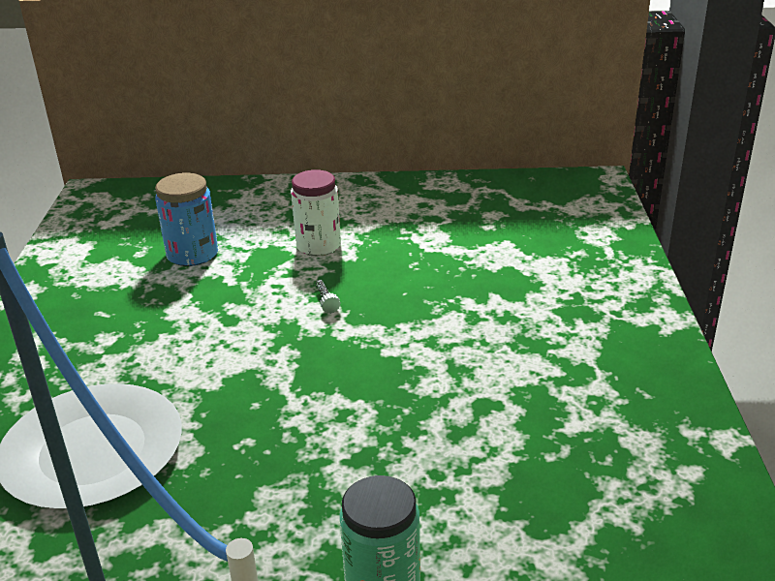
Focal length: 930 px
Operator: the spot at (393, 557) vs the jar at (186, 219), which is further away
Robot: The jar at (186, 219)
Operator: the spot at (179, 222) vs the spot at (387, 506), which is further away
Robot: The spot at (179, 222)
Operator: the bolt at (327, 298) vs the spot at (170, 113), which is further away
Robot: The spot at (170, 113)
